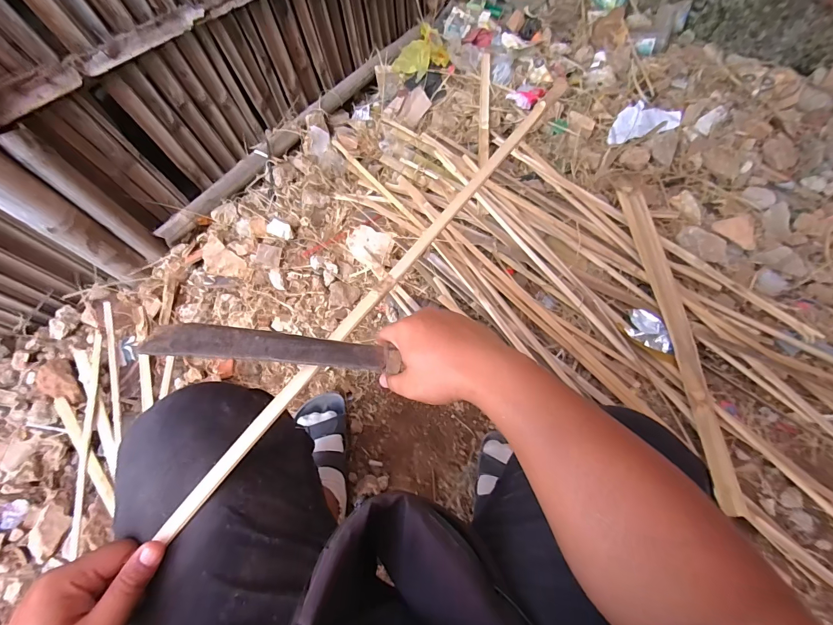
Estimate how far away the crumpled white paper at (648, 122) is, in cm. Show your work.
Endpoints: (607, 135), (681, 113)
Physical size ≈ 19.8 cm
Size in the image = √((681 - 607)² + (135 - 113)²) = 77 px
Focal length ≈ 370 px
Depth = focal length · physical size / size in the image = 370 · 19.8 / 77 = 95.1 cm
